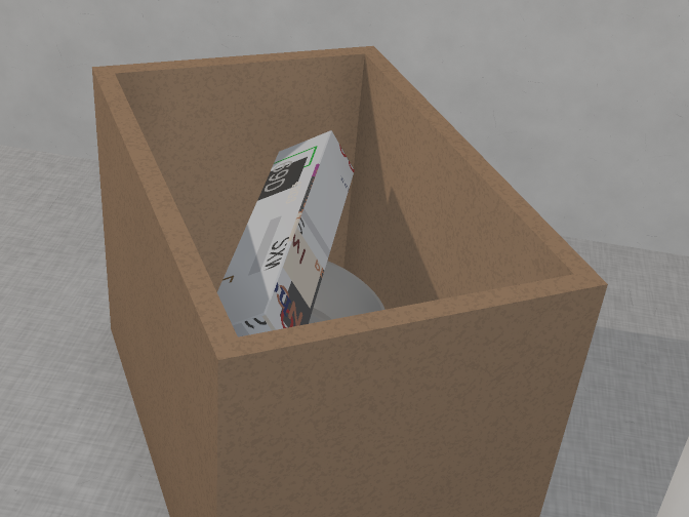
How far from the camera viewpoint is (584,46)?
0.91 m

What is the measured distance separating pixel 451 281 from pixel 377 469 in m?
0.16

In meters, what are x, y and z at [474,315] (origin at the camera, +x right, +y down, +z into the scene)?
(0.061, 0.027, 0.458)

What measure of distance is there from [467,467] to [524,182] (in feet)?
1.72

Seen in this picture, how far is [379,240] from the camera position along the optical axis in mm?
718

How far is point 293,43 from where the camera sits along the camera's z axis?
0.96 metres

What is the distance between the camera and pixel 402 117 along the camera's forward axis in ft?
2.13

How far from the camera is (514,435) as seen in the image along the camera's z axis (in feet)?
1.72

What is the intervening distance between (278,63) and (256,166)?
0.08 metres

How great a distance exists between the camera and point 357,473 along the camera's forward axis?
0.49m

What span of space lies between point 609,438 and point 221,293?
32.6 cm

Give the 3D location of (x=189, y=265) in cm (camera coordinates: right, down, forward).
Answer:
(-7.4, 0.3, 46.7)

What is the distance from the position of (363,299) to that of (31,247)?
336 millimetres

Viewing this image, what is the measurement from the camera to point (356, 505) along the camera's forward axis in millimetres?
507

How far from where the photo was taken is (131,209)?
571mm

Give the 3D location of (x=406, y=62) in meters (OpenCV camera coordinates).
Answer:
(0.061, -0.192, 0.946)

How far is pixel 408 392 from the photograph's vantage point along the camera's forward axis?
18.56 inches

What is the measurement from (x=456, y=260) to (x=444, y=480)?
0.15 m
